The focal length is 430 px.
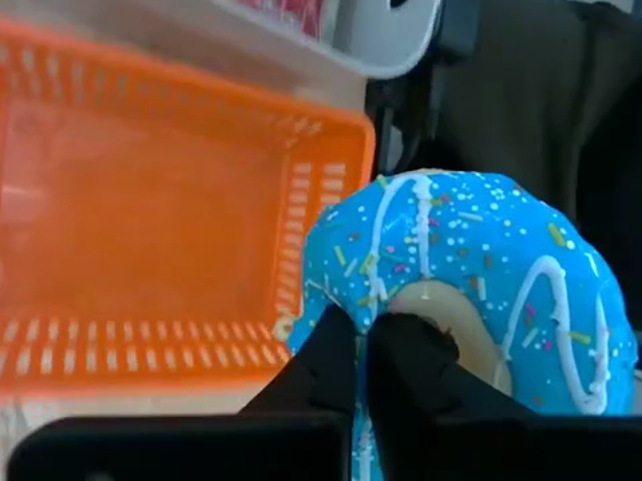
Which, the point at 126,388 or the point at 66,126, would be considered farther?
the point at 66,126

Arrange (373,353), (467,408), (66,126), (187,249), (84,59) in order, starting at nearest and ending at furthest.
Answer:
(467,408), (373,353), (84,59), (66,126), (187,249)

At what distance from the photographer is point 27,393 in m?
0.138

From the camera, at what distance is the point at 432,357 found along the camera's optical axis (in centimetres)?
7.6

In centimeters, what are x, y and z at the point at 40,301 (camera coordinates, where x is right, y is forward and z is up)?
(-11.9, 18.0, -2.6)

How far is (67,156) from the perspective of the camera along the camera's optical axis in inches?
7.06

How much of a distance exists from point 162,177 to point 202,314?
0.069 metres

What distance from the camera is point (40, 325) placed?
0.174 meters

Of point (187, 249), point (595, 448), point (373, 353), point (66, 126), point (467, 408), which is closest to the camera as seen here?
point (595, 448)

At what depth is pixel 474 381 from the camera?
0.067 m

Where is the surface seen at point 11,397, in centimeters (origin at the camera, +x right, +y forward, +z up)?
(-10.0, 13.5, -5.1)

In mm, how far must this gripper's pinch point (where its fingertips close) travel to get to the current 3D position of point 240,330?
116

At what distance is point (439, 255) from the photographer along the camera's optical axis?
98 mm

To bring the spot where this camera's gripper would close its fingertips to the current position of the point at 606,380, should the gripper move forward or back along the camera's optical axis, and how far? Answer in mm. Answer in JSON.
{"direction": "back", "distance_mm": 20}

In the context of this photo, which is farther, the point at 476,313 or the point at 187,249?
the point at 187,249

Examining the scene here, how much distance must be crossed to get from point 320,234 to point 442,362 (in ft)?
0.141

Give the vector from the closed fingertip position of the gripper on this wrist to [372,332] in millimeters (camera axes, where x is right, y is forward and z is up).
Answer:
(2, -20, 1)

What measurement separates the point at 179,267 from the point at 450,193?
5.67 inches

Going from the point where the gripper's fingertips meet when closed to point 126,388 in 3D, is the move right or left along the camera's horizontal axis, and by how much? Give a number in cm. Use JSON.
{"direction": "left", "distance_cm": 7.7}

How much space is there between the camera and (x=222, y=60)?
0.640 ft

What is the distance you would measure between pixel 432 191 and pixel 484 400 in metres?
0.052

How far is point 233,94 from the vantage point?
15.6 centimetres

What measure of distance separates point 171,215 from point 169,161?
0.083 ft

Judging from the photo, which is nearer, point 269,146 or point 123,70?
point 123,70

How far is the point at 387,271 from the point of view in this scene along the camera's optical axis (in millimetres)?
94

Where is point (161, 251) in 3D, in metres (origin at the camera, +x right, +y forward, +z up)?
(-0.074, 0.200, -0.005)

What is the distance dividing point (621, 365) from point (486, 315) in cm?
2.8
